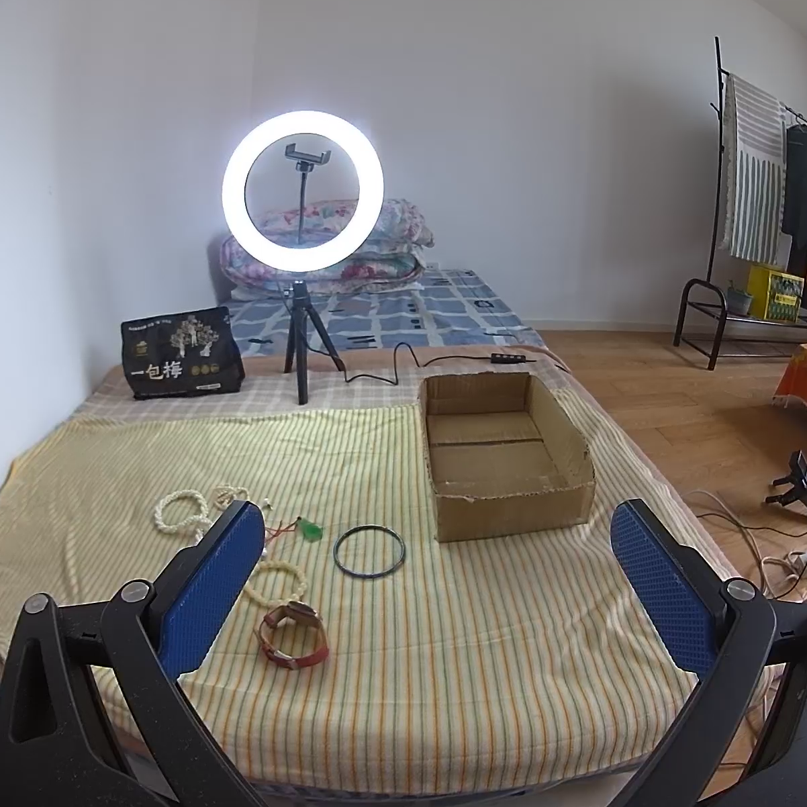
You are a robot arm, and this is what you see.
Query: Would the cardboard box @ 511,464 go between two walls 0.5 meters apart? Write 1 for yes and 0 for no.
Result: 1
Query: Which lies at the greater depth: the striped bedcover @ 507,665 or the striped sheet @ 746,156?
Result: The striped sheet.
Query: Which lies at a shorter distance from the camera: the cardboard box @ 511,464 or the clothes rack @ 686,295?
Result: The cardboard box.
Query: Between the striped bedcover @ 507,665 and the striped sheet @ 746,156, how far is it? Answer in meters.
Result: Approx. 2.147 meters.
